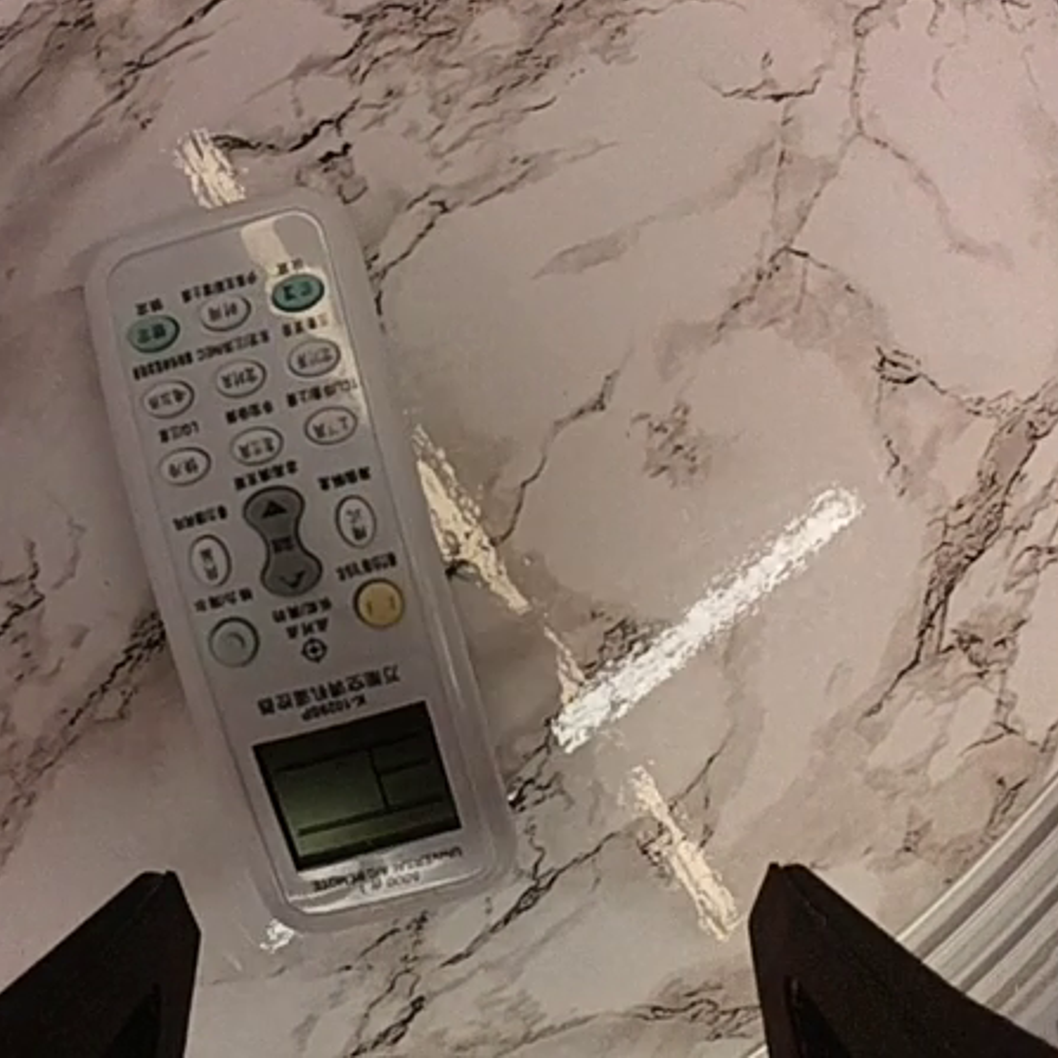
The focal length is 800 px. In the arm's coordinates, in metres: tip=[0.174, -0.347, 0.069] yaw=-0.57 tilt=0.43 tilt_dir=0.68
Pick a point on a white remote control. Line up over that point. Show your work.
White remote control: pixel (273, 488)
Going straight down, the gripper lands at: (439, 805)
Offset right in the picture ≈ -0.026 m
Offset up in the picture ≈ 0.056 m
Picture right, in the arm's axes = (cos(yaw), sin(yaw)) = (cos(-0.57), sin(-0.57)) = (0.842, -0.540)
Picture up, in the arm's axes = (-sin(yaw), cos(yaw)) = (0.540, 0.842)
Move = offset right · picture right + offset up · picture up = -0.026 · (0.842, -0.540) + 0.056 · (0.540, 0.842) = (0.008, 0.061) m
New position = tip + move = (0.174, -0.347) + (0.008, 0.061) = (0.182, -0.286) m
Distance to move = √(0.008² + 0.061²) = 0.062 m
Lined up already (within 0.02 m)? 0.062 ≥ 0.02, so no
